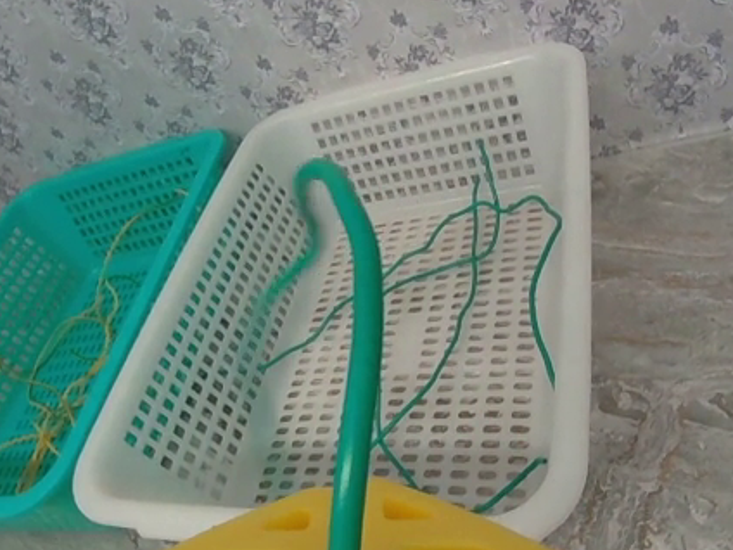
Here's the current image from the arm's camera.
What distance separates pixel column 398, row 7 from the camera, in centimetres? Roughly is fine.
It's 48 centimetres away.
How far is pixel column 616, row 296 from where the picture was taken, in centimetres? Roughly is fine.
Pixel column 616, row 296 sits about 43 centimetres away.
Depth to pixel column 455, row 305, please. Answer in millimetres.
468 millimetres, roughly.
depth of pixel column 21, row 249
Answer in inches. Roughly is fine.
Looks like 25 inches.
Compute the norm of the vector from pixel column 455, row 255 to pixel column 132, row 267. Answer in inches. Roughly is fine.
About 14 inches apart.
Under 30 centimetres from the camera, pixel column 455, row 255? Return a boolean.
false
